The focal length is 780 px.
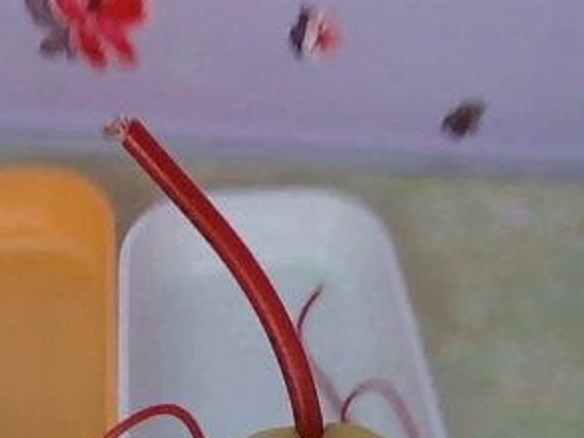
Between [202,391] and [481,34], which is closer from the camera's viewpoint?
[202,391]

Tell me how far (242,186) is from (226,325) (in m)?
0.124

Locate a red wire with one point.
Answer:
(254,275)

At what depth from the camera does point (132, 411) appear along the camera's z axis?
410mm

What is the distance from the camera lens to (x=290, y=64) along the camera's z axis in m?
0.575

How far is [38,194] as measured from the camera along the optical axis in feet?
1.636

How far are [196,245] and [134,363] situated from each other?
0.103 meters

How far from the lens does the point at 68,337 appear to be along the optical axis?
490 millimetres

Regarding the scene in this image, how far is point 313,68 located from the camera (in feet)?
1.892

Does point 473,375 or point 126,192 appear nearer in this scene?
point 473,375

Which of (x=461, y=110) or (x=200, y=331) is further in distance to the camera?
(x=461, y=110)

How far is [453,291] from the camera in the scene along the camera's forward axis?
21.24 inches

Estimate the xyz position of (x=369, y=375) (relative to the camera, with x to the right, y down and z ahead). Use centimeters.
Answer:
(4.8, 9.6, 48.9)

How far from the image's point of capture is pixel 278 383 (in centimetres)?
48.3

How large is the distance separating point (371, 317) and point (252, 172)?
163mm

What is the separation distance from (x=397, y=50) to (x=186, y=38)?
0.155 metres

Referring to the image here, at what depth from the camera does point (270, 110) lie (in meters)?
0.609

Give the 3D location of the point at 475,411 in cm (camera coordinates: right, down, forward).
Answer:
(11.3, 11.8, 48.6)
